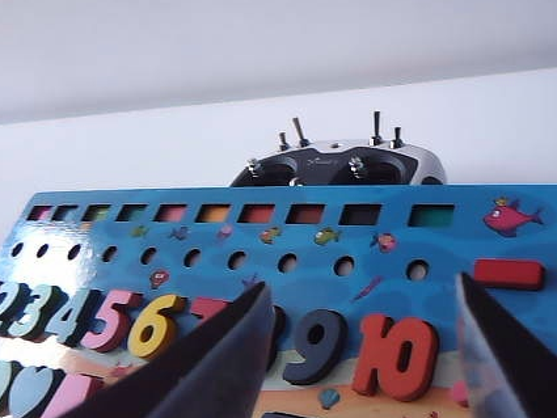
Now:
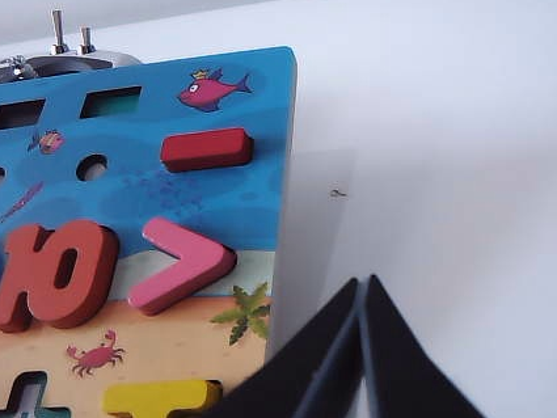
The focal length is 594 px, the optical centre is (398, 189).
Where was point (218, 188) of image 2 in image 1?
[515, 308]
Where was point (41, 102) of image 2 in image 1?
[378, 207]
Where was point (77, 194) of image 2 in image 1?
[408, 291]
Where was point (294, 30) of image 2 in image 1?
[553, 110]
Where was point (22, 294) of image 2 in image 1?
[374, 369]
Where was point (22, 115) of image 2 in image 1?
[362, 212]
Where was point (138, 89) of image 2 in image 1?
[451, 207]
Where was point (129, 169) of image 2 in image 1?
[445, 278]
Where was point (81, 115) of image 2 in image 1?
[409, 224]
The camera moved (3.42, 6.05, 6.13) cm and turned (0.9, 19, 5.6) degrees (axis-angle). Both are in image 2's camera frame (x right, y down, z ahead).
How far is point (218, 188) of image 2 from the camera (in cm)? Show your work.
Same point in image 1: (515, 308)
Lens distortion: small
Without the rotation = (515, 308) rotated by (-0.9, -19, -5.6) degrees = (328, 314)
Shift in y = 314 - 188 = 126 px
Pixels from centre = 314 - 189 = 125 px
Depth = (focal length * move down - pixels from centre * move ahead) / shift = (594 * 6.05 - 125 * 6.13) / 126 = (3593.7 - 766.25) / 126 = 2827.45 / 126 = 22.4 cm
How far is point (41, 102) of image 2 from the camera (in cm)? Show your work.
Same point in image 1: (378, 207)
Lens distortion: small
Without the rotation = (378, 207) rotated by (-0.9, -19, -5.6) degrees = (174, 230)
Shift in x = 174 - 41 = 133 px
Pixels from centre = 174 - 398 = -224 px
Depth = (focal length * move right - pixels from centre * move ahead) / shift = (594 * 3.42 - (-224) * 6.13) / 133 = (2031.48 - (-1373.12)) / 133 = 3404.6 / 133 = 25.6 cm
